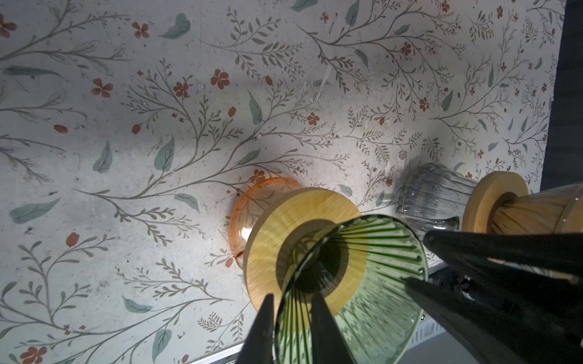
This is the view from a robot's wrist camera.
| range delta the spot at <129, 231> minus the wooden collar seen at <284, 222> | 0.052 meters |
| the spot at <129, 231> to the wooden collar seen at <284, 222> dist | 0.152 meters |
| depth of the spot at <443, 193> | 0.273 meters |
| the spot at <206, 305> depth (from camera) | 0.237 meters |
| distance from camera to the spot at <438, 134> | 0.336 meters |
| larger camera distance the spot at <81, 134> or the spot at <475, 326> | the spot at <81, 134> |
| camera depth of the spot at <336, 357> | 0.062 meters |
